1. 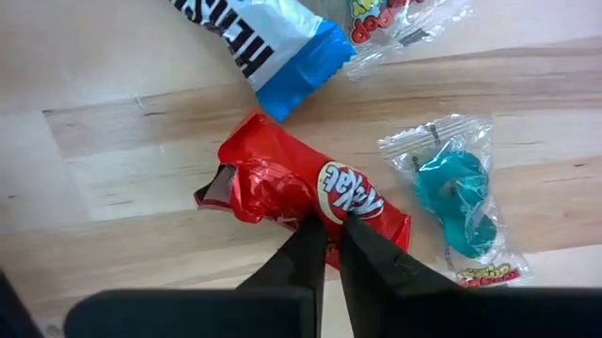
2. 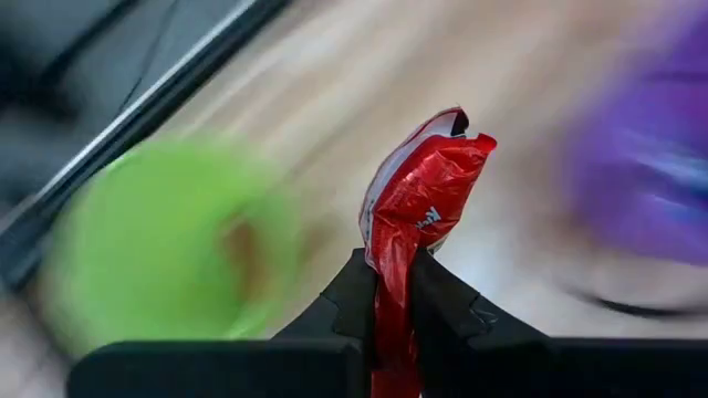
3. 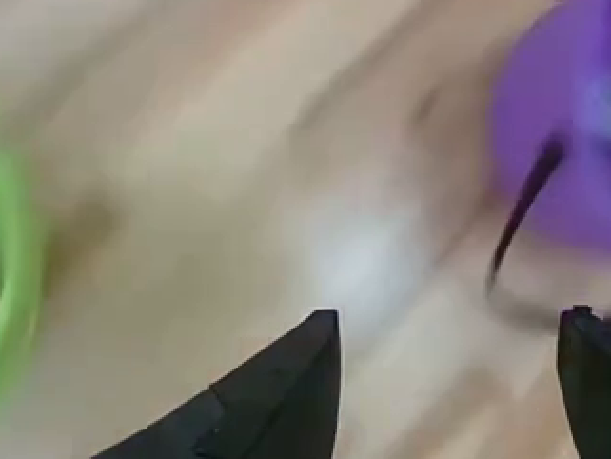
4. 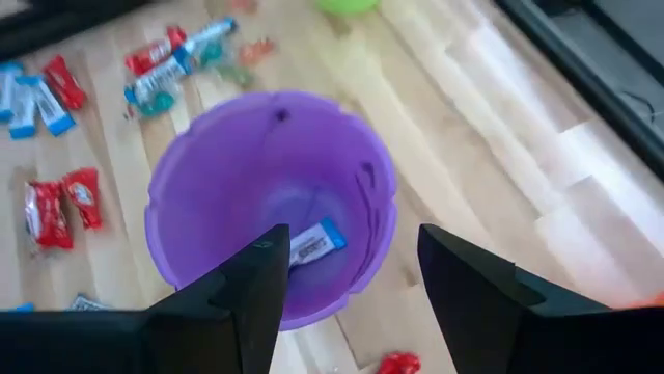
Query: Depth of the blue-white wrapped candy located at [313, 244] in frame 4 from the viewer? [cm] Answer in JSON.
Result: {"value_cm": 33.4}
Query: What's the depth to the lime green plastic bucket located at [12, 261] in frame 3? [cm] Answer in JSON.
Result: {"value_cm": 22.3}
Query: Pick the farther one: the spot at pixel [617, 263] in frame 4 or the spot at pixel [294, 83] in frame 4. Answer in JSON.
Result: {"value": "spot at pixel [294, 83] in frame 4"}
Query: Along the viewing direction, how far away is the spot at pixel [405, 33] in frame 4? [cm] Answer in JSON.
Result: {"value_cm": 44.5}
